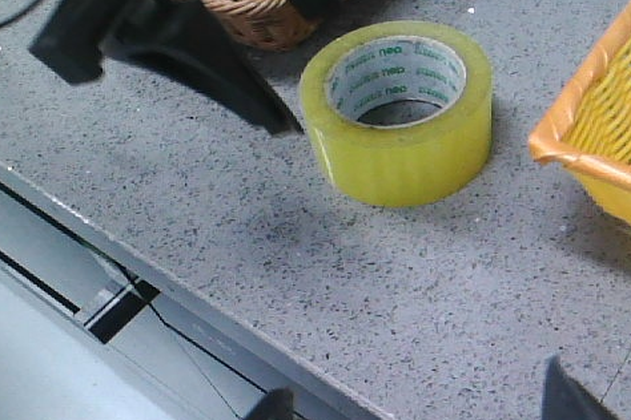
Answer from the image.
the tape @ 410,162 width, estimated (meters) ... 0.105
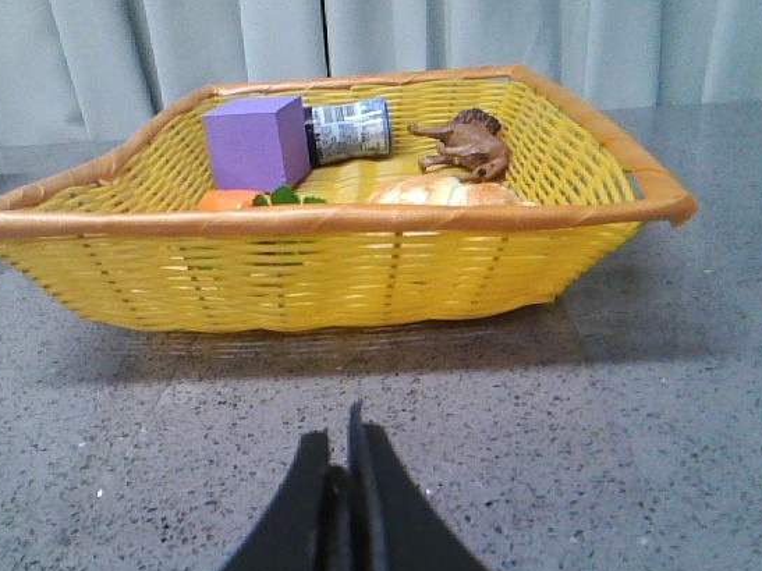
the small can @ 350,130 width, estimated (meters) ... 0.045
